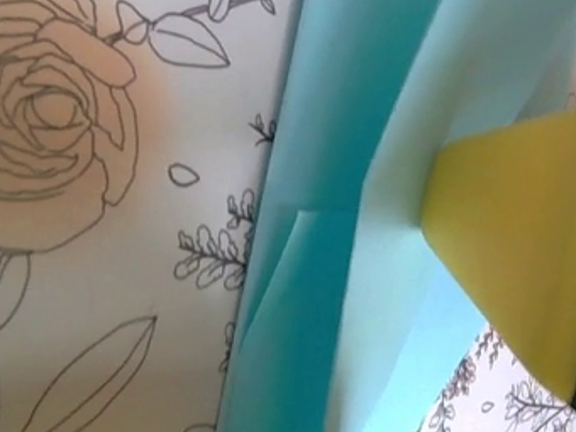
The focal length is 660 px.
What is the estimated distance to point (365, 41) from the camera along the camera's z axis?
0.331 feet

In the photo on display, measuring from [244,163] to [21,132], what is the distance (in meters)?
0.03

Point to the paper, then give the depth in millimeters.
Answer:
(387, 82), 105 millimeters

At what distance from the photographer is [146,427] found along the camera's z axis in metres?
0.09

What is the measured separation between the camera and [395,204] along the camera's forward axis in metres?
0.10

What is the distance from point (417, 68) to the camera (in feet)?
0.34

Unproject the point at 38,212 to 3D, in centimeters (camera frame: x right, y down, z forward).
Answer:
(-2.7, 0.0, 7.2)

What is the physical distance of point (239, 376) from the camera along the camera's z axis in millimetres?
95

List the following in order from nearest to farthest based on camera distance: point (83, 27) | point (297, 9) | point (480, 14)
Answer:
point (83, 27) < point (297, 9) < point (480, 14)

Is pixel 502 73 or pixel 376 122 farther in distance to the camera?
pixel 502 73

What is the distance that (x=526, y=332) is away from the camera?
0.255ft

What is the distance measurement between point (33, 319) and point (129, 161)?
0.02 meters

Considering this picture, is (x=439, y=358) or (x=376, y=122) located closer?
(x=376, y=122)

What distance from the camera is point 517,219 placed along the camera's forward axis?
82 millimetres

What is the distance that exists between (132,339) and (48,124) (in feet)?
0.09

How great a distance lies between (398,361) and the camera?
12.2 cm

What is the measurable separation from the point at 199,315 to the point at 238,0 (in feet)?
0.14

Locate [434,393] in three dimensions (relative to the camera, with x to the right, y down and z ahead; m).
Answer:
(0.030, 0.037, 0.135)
